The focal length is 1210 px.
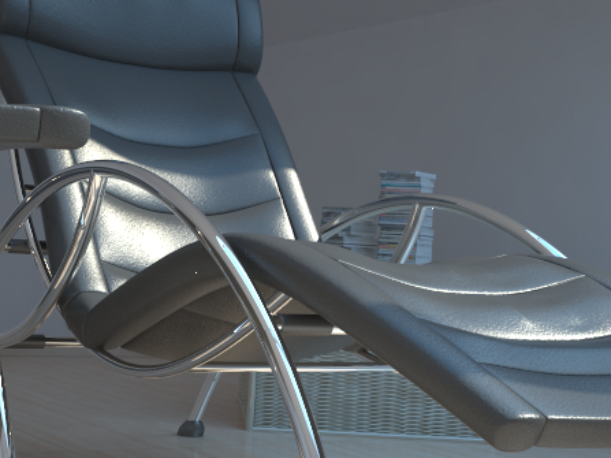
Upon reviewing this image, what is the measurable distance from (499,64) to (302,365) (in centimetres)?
260

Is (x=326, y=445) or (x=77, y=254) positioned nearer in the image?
(x=77, y=254)

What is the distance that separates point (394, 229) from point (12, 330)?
5.24 feet

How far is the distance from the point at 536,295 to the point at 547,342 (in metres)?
0.21

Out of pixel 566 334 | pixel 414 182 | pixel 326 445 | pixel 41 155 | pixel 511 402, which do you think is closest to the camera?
pixel 511 402

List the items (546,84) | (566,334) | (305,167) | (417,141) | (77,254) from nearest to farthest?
(566,334) → (77,254) → (546,84) → (417,141) → (305,167)

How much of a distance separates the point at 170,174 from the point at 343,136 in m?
2.59

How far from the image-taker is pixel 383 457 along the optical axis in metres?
3.20

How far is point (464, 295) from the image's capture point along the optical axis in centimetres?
188

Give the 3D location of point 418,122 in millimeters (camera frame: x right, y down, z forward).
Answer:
(450, -422, 4879)

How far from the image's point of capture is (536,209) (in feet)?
14.2

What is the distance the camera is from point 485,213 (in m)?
2.44

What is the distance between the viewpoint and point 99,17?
2889 millimetres

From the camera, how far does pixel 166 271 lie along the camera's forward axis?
201 cm

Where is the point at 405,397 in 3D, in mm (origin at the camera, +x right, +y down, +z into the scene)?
(294, 496, 3565)

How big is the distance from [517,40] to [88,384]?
2003 millimetres

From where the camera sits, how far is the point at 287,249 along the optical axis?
1.77 metres

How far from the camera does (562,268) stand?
6.91ft

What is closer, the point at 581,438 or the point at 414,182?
the point at 581,438

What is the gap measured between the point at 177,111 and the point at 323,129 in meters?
2.54

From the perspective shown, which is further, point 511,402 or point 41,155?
point 41,155

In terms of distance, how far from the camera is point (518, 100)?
4.44m

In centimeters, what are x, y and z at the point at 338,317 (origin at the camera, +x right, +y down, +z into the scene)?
(4, 12, 165)
